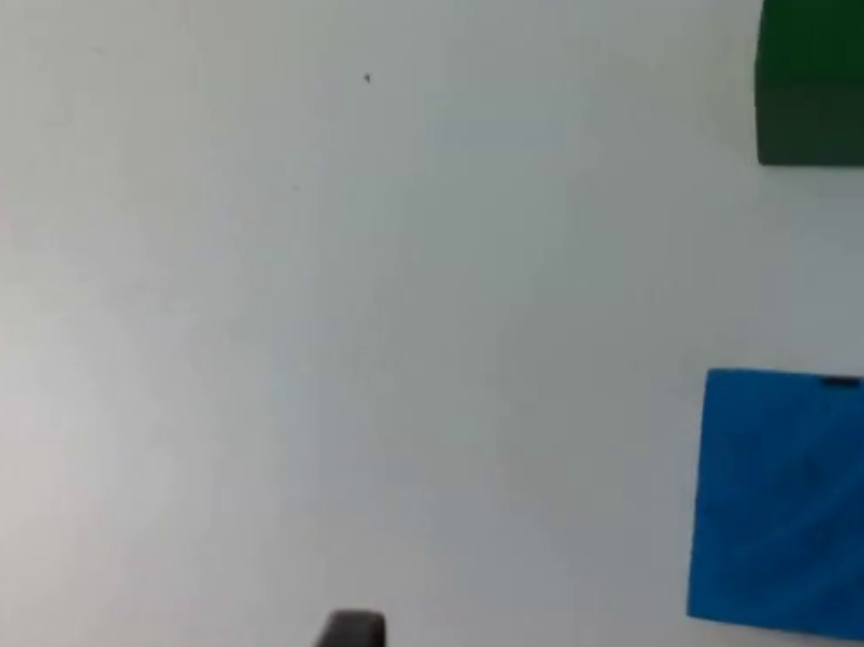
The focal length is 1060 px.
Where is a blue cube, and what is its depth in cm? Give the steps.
Location: (838, 511)
Edge pixels: (830, 637), (850, 377)
Apparent size = sqrt((850 - 830)^2 + (637 - 377)^2) = 261 px
Actual size ≈ 4.8 cm
Depth = focal length * actual size / apparent size = 1060 * 4.8 / 261 = 19.5 cm
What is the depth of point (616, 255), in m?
0.283
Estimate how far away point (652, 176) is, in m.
0.284
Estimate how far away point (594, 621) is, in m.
0.264
